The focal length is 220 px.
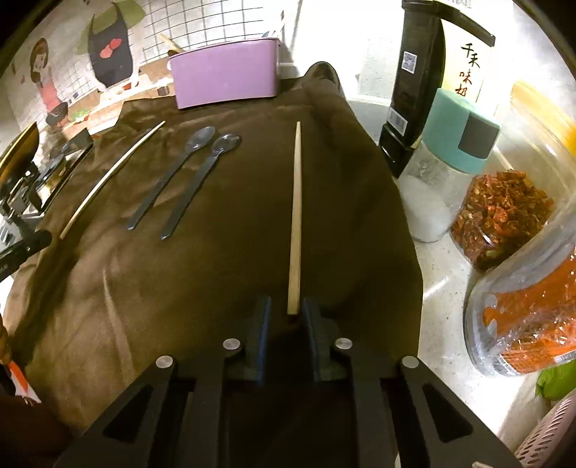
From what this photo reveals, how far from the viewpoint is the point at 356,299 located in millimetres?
114

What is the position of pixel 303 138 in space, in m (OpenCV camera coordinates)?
(0.019, -0.120, 0.230)

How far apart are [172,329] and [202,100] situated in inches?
13.89

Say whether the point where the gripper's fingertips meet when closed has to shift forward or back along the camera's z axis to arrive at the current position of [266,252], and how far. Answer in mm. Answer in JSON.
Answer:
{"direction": "forward", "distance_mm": 24}

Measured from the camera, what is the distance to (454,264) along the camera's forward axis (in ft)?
0.494

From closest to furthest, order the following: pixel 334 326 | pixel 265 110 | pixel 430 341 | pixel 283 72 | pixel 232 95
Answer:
1. pixel 334 326
2. pixel 430 341
3. pixel 265 110
4. pixel 232 95
5. pixel 283 72

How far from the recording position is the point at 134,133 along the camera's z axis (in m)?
0.281

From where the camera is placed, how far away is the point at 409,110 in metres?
0.150

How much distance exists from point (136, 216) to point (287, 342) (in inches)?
7.11

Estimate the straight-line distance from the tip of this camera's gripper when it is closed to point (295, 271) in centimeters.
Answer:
2.3

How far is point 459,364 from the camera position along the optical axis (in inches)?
4.20

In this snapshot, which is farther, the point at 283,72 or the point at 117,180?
the point at 283,72

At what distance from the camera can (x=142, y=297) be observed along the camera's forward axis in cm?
13.6

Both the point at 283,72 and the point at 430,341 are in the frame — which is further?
the point at 283,72

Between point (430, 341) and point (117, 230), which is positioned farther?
point (117, 230)

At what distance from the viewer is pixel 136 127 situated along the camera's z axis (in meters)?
0.291

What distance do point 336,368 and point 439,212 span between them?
0.446 feet

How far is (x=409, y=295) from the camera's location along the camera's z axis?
98mm

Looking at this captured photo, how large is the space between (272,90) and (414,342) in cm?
36.6

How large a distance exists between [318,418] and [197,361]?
7.3 centimetres

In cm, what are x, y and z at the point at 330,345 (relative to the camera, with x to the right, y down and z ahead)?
(1.6, 3.9, 7.7)

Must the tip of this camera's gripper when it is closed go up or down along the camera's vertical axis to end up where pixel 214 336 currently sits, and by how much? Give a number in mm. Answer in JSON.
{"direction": "down", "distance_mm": 20}

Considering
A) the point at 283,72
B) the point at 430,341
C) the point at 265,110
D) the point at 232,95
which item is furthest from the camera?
the point at 283,72

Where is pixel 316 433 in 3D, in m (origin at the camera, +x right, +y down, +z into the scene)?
(0.016, 0.099, 0.083)

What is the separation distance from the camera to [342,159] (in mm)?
172

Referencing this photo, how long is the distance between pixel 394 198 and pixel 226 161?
0.169 meters

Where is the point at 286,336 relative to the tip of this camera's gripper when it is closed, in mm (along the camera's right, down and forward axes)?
(-2, 17, -9)
